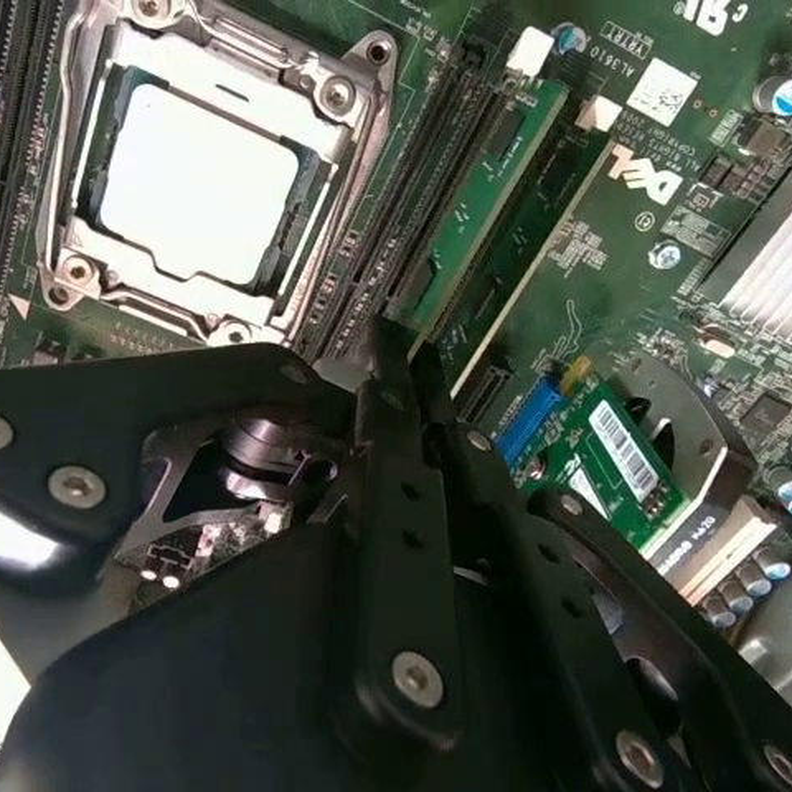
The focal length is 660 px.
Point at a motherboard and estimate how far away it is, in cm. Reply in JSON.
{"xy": [606, 198], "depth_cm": 17.1}
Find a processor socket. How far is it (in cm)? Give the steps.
Pixel: (228, 141)
Edge pixels: (75, 155), (360, 193)
Apparent span = √((360 - 75)² + (193 - 155)²) = 288 px
Actual span ≈ 7.2 cm
Distance = focal length · actual span / apparent span = 660 · 7.2 / 288 = 16.5 cm
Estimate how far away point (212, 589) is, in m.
0.07
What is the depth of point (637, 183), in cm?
16.9
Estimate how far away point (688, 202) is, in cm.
17.1
